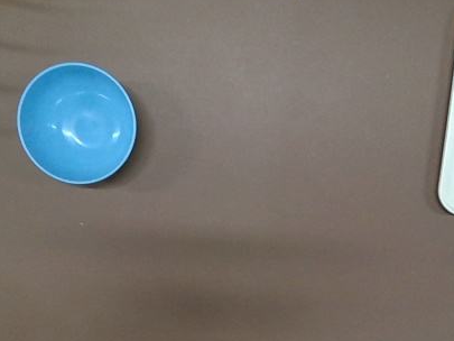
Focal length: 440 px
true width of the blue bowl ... 0.132 m
